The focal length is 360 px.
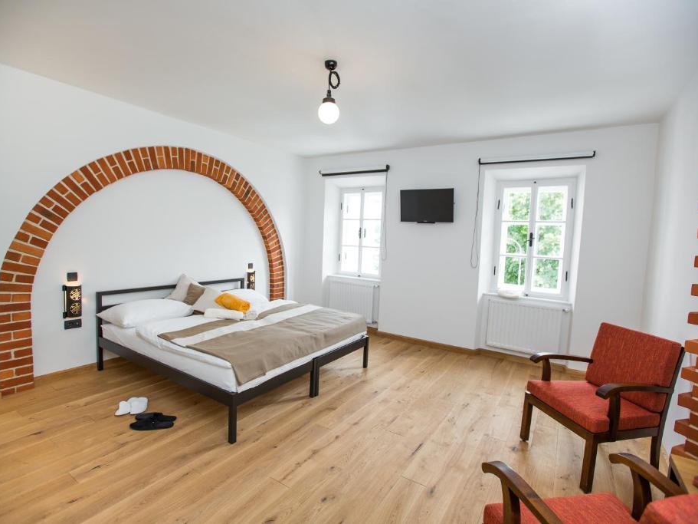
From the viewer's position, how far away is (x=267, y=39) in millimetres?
2155

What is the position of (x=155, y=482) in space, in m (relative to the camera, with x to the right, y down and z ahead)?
(-1.11, 1.27, 2.03)

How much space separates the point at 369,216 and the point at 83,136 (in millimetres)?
3626

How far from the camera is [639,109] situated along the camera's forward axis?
316cm

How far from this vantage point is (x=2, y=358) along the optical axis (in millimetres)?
2823

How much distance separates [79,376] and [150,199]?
73.4 inches

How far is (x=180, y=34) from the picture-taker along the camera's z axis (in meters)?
2.14

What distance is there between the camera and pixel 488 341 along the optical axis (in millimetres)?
4495

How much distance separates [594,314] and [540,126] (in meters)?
2.05

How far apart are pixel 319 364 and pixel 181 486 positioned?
1435 millimetres

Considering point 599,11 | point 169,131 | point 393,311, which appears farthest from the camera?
point 393,311

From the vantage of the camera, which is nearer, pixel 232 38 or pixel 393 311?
pixel 232 38

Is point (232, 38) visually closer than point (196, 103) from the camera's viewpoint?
Yes

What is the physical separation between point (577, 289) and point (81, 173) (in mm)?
5040

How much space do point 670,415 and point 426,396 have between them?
67.3 inches

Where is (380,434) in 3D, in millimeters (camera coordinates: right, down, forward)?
(230, 1281, 2660)

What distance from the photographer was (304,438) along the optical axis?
2555 millimetres

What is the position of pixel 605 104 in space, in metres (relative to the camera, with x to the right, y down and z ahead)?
(2.16, -1.32, 3.06)

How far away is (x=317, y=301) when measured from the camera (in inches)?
222

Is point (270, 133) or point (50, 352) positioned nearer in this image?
point (50, 352)

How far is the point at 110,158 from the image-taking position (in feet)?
11.0

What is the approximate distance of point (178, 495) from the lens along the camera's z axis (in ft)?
6.39

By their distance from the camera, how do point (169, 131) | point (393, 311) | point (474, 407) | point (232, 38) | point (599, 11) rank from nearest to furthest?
point (599, 11)
point (232, 38)
point (474, 407)
point (169, 131)
point (393, 311)
